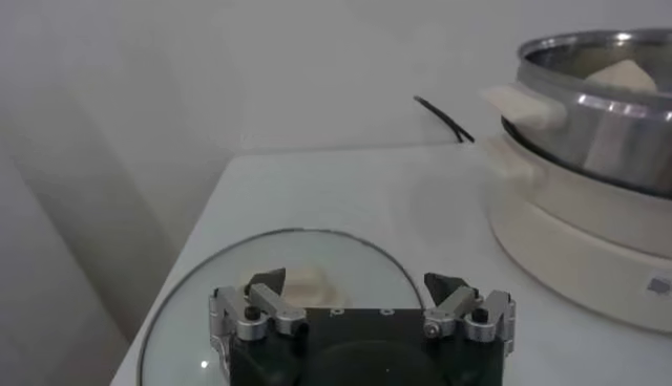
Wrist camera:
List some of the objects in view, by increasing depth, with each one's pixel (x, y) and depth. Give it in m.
1. metal steamer pot: [621, 136]; 0.277 m
2. white electric cooker: [606, 249]; 0.318 m
3. glass pot lid: [175, 349]; 0.332 m
4. black cable: [459, 131]; 0.667 m

